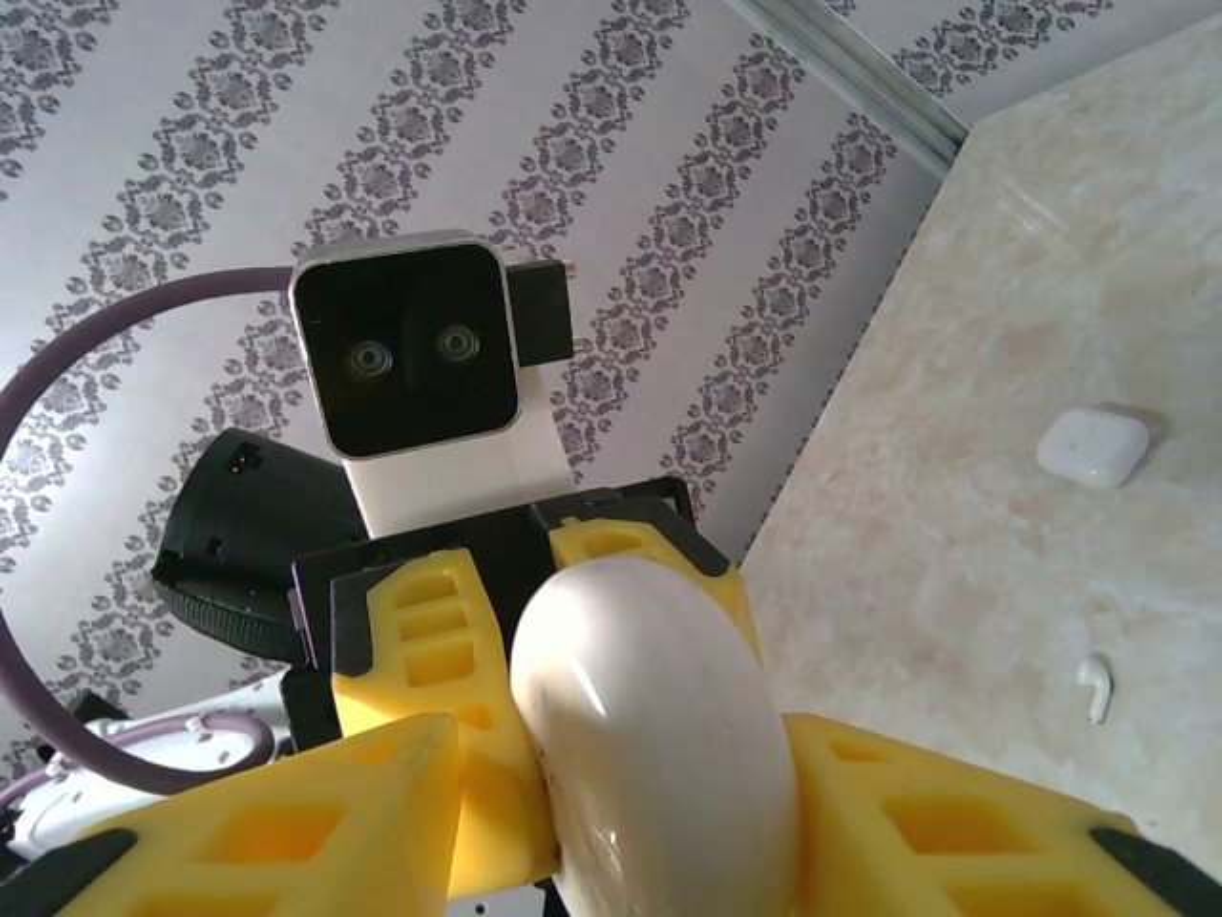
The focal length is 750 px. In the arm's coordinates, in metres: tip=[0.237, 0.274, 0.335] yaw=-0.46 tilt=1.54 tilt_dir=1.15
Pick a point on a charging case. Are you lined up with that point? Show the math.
Charging case: at (1093, 444)
Where the gripper would land if it went straight down: (616, 750)
Gap right in the image ≈ 0.057 m
Gap up in the image ≈ 0.317 m
Image right, in the arm's axes = (cos(yaw), sin(yaw)) = (cos(-0.46), sin(-0.46)) = (0.896, -0.444)
Image up, in the arm's axes = (-sin(yaw), cos(yaw)) = (0.444, 0.896)
Move = gap right × image right + gap up × image up = 0.057 × (0.896, -0.444) + 0.317 × (0.444, 0.896) = (0.192, 0.259) m
Target = tip + move = (0.237, 0.274) + (0.192, 0.259) = (0.429, 0.533) m
Distance to move = √(0.192² + 0.259²) = 0.322 m
Lined up (within 0.02 m)? 0.322 ≥ 0.02, so no
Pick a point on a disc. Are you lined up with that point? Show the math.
Disc: at (650, 746)
Where the gripper would land if it went straight down: (616, 750)
Gap right in the image ≈ 0.015 m
Gap up in the image ≈ -0.014 m
Image right, in the arm's axes = (cos(yaw), sin(yaw)) = (cos(-0.46), sin(-0.46)) = (0.896, -0.444)
Image up, in the arm's axes = (-sin(yaw), cos(yaw)) = (0.444, 0.896)
Move = gap right × image right + gap up × image up = 0.015 × (0.896, -0.444) + (-0.014) × (0.444, 0.896) = (0.007, -0.019) m
Target = tip + move = (0.237, 0.274) + (0.007, -0.019) = (0.244, 0.255) m
Distance to move = √(0.007² + (-0.019)²) = 0.02025 m
Lined up (within 0.02 m)? 0.02025 ≥ 0.02, so no
